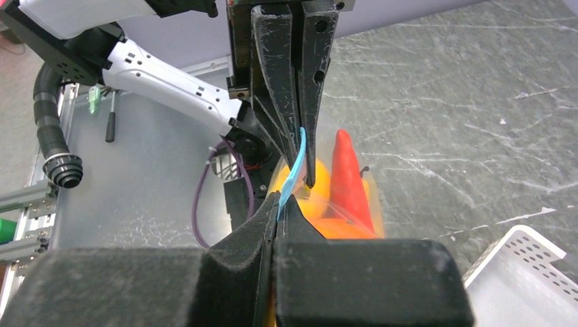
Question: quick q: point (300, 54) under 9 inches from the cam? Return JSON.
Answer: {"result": true}

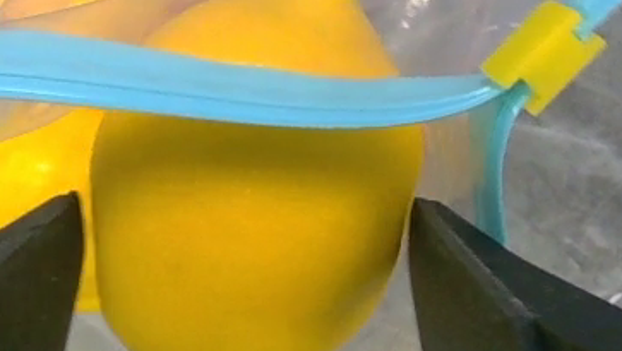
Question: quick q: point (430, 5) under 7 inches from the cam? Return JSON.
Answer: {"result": false}

